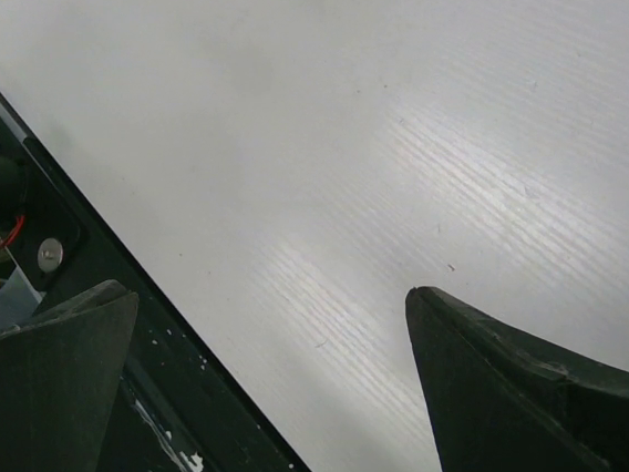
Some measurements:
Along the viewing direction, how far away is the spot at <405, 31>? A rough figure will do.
The depth of the spot at <405, 31> is 30 centimetres.
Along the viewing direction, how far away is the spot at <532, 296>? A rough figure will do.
The depth of the spot at <532, 296> is 26 centimetres.
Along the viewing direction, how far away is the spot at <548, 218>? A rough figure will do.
The depth of the spot at <548, 218> is 26 centimetres.
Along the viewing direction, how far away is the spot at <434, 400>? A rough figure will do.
The depth of the spot at <434, 400> is 13 centimetres.
